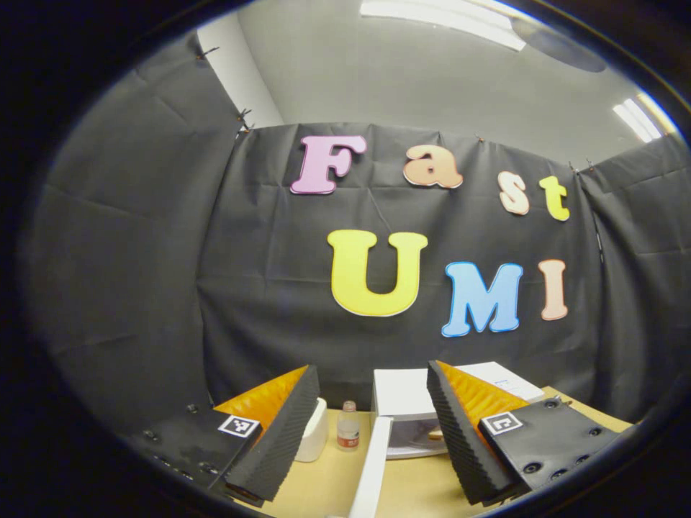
Depth of the point at (354, 179) from the viewer?
I'd estimate 87.9 centimeters.

Tell me how far into the scene the small bottle at (347, 425) sits, measured from the camera.
Its depth is about 45.1 centimeters.

Quick one: depth of the white container at (314, 431)?
Roughly 40.7 centimeters.

